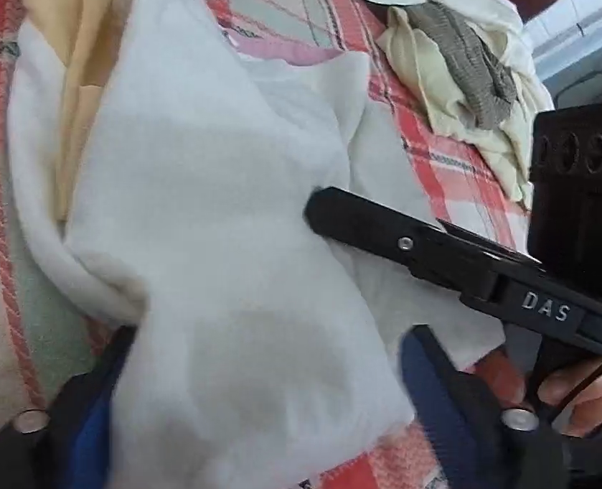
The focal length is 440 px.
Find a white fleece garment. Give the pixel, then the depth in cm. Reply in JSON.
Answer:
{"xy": [216, 215], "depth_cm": 13.1}

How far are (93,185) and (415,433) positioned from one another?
18.4cm

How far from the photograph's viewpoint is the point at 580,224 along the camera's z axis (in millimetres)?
177

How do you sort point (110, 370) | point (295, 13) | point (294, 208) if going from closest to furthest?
1. point (110, 370)
2. point (294, 208)
3. point (295, 13)

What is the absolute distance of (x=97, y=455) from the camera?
76 millimetres

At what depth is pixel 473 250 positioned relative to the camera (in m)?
0.148

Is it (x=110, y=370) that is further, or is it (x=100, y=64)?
(x=100, y=64)

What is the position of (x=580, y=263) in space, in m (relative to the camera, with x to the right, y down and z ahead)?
(0.129, 0.011, 0.175)

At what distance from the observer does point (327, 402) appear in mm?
134

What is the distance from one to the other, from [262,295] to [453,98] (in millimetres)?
305

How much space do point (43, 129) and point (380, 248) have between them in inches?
4.61

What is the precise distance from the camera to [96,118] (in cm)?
10.2

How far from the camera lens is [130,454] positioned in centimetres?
8.7

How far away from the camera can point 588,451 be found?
0.227ft

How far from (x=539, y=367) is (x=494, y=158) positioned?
338 millimetres

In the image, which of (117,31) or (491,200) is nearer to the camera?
(117,31)

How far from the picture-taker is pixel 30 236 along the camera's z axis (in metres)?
0.100

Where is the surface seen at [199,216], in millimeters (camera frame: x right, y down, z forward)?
(-29, -8, 127)
